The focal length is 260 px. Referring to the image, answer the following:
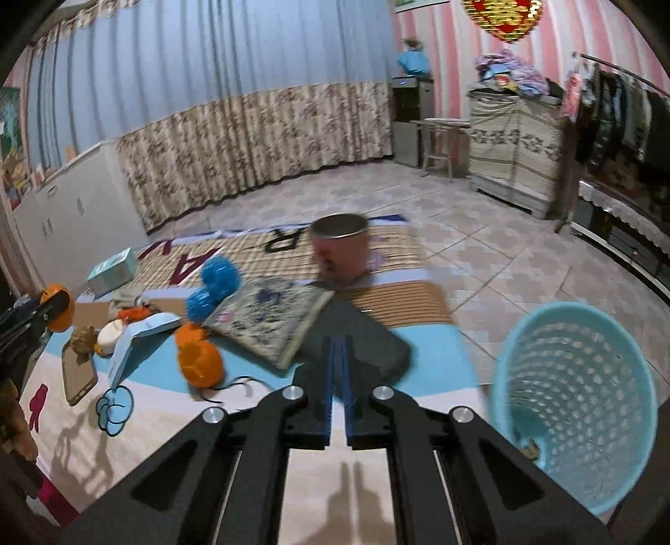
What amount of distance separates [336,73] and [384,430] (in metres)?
2.914

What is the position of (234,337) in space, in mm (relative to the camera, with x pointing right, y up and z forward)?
(-103, -64, 244)

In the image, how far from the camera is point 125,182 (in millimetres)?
1397

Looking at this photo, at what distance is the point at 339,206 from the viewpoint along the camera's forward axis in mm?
1774

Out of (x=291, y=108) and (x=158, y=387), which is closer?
(x=158, y=387)

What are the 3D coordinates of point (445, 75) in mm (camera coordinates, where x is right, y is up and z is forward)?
(1135, 2070, 1897)

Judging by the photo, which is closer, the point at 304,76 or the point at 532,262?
the point at 532,262

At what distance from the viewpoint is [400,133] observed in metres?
2.495

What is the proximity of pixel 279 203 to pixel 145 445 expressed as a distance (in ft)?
6.440

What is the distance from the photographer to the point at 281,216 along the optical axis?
173.9cm

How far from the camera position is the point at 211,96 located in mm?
1652

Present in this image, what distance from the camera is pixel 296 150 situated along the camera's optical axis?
2372mm

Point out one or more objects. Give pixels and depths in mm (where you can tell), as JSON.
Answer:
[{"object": "pink mug", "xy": [341, 251], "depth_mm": 294}, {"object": "snack bag", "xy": [267, 319], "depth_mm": 257}, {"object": "pale blue paper", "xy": [127, 340], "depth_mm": 232}, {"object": "light-blue perforated basket", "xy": [573, 394]}, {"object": "black pouch", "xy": [355, 339]}, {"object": "tissue box", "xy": [112, 270]}]

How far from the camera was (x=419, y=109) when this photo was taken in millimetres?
2167

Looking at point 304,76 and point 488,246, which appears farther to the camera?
point 304,76

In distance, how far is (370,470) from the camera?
15.0 cm

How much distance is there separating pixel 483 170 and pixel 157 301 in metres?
2.203

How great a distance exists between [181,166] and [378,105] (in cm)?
215.9
